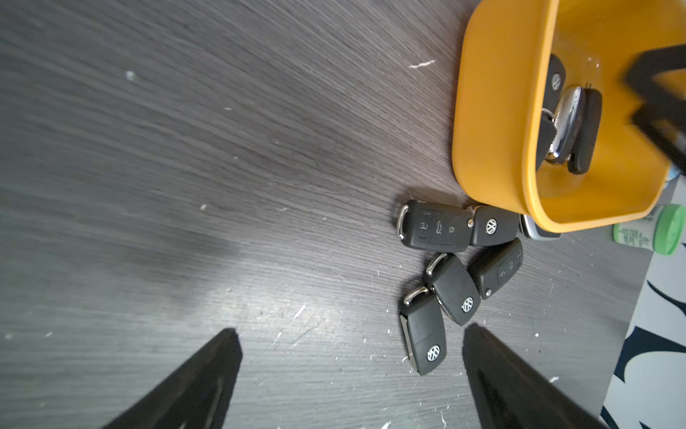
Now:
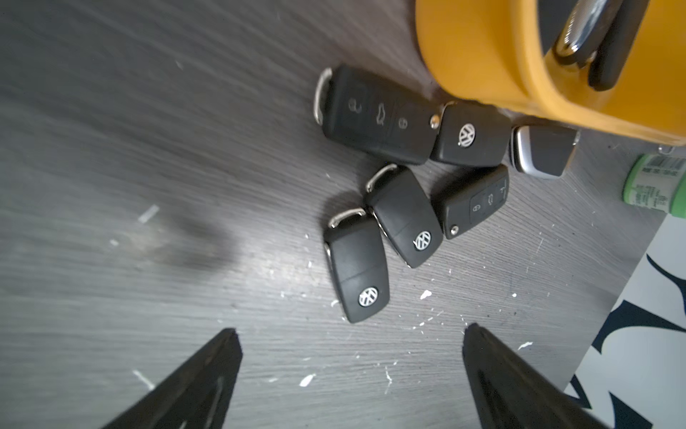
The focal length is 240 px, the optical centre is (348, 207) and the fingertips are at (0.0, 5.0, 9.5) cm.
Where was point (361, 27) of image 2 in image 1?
[419, 171]
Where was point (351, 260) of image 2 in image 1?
[421, 327]
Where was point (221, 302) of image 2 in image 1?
[333, 368]
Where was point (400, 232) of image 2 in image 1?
[452, 301]
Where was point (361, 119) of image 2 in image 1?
[427, 233]
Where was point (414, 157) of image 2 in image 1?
[459, 248]
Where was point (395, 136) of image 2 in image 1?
[447, 238]
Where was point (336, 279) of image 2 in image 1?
[411, 342]
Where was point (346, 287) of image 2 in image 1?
[418, 348]
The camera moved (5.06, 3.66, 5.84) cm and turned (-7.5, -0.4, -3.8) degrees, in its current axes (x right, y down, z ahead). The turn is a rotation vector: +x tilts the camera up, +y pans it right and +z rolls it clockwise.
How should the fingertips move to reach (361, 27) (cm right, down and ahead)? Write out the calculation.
In image 1: (419, 171)
Lens distortion: small
Corrected for the turn = (419, 171) rotated by (7.5, 0.4, 3.8) degrees = (426, 143)
Disparity in y = 143 - 27 = 116 px
Pixels from centre = 143 - 207 = -64 px
Depth = (focal length · move down - pixels from centre · move ahead) / disparity = (240 · 3.66 - (-64) · 5.84) / 116 = (878.4 - (-373.76)) / 116 = 1252.16 / 116 = 10.8 cm
Right of the camera ≈ 0.6 cm
Down from the camera ≈ -7.6 cm
Offset = (right, down, depth) - fingertips = (0.6, -7.6, 10.8) - (0.0, 5.0, 9.5) = (0.6, -12.6, 1.3) cm
Between the fingers? no
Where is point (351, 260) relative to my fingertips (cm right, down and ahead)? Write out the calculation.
In image 1: (421, 327)
Lens distortion: small
Corrected for the turn = (421, 327) rotated by (7.5, 0.4, 3.8) degrees = (412, 294)
Disparity in x = 412 - 351 = 61 px
Pixels from centre = 412 - 348 = 64 px
Depth = (focal length · move right - pixels from centre · move ahead) / disparity = (240 · 5.06 - 64 · 5.84) / 61 = (1214.4 - 373.76) / 61 = 840.64 / 61 = 13.8 cm
Right of the camera ≈ 0.1 cm
Down from the camera ≈ 2.8 cm
Offset = (right, down, depth) - fingertips = (0.1, 2.8, 13.8) - (0.0, 5.0, 9.5) = (0.1, -2.2, 4.3) cm
Between the fingers? no
